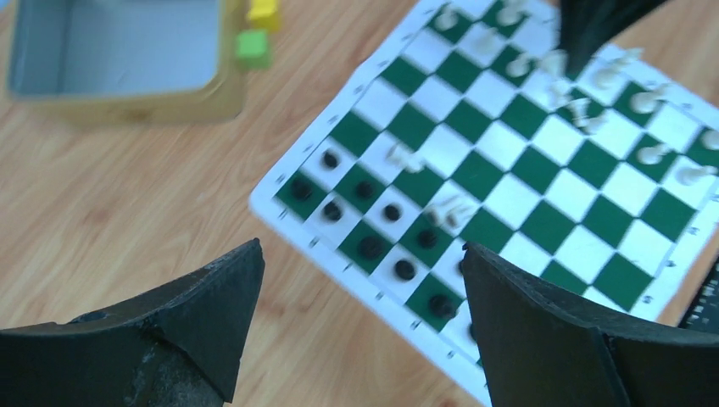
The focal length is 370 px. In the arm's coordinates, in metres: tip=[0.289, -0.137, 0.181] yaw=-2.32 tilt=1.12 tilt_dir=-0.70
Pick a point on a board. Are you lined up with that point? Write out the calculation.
Board: at (590, 216)
Where the gripper would land if lowered straight down: (379, 273)
Offset right in the image ≈ 0.183 m
Offset up in the image ≈ 0.050 m
Image right, in the arm's axes = (cos(yaw), sin(yaw)) = (cos(-2.32), sin(-2.32)) = (-0.681, -0.732)
Image up, in the arm's axes = (-sin(yaw), cos(yaw)) = (0.732, -0.681)
Move = offset right × image right + offset up × image up = 0.183 × (-0.681, -0.732) + 0.050 × (0.732, -0.681) = (-0.088, -0.168) m
New position = tip + move = (0.289, -0.137) + (-0.088, -0.168) = (0.201, -0.305) m
Length of the move = √((-0.088)² + (-0.168)²) = 0.190 m
Lined up (within 0.02 m)? 0.190 ≥ 0.02, so no
